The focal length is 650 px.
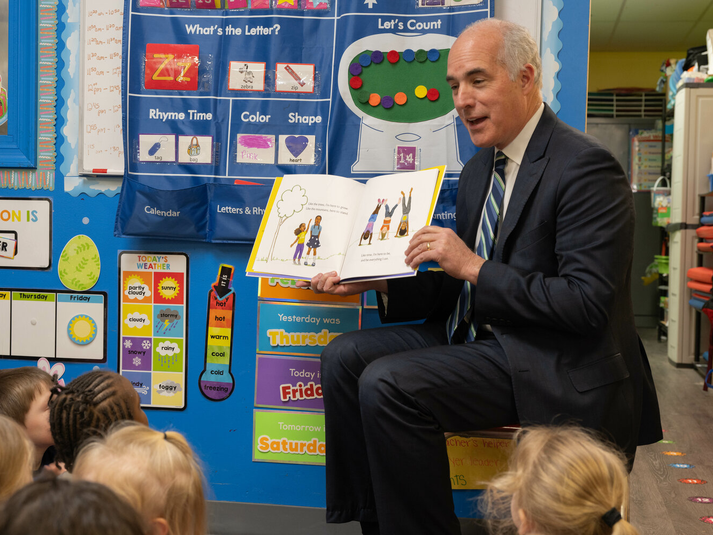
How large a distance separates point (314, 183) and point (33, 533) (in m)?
1.29

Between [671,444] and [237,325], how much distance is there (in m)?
2.32

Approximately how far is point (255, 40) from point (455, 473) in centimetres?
156

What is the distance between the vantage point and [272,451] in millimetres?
2232

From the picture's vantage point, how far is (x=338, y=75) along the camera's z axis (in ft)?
6.92

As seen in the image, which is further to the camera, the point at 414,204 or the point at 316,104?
the point at 316,104

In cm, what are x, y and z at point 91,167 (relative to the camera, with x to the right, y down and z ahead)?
(-91, -35, 224)

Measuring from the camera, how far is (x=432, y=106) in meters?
2.09

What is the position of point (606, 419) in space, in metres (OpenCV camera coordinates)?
(0.55, 0.34, 1.44)

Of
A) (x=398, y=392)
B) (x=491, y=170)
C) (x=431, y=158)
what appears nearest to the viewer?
(x=398, y=392)

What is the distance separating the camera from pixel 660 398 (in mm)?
4180

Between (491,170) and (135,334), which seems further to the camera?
(135,334)

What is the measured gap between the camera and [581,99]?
2054 mm

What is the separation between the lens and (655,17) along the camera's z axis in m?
6.71

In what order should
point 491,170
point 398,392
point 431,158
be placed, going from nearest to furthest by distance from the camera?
point 398,392
point 491,170
point 431,158

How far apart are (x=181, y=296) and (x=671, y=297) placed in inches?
180

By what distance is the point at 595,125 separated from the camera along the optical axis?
745 centimetres

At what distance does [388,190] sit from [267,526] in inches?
49.3

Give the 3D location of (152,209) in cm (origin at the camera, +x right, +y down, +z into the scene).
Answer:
(-67, -19, 215)

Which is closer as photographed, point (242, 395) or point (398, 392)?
point (398, 392)

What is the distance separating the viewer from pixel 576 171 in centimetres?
149

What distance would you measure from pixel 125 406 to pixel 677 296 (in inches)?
192

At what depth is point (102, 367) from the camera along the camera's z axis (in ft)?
7.56
